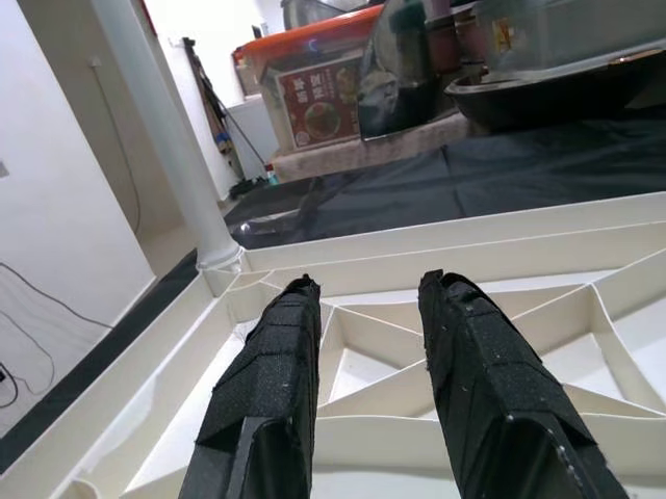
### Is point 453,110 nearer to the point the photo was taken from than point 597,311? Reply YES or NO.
NO.

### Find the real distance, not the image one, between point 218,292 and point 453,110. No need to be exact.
916mm.

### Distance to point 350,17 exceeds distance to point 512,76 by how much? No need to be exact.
232mm.

